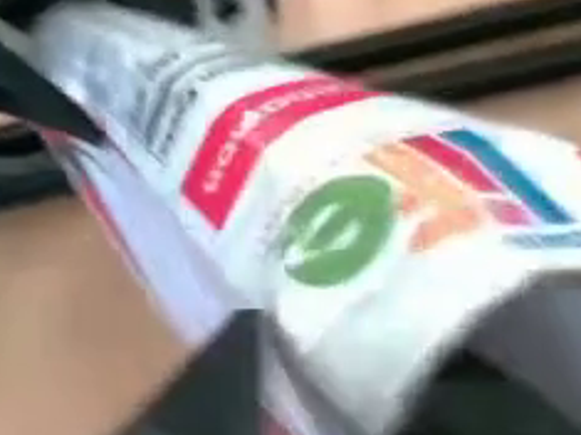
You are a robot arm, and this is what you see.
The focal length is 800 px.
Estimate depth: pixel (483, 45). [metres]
0.536 m
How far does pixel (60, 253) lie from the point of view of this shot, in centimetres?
50.5 cm
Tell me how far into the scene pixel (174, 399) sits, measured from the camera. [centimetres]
7.7 cm
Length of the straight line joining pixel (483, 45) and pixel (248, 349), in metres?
0.482 m
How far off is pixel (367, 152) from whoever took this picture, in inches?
4.4 in
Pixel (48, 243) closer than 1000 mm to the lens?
yes
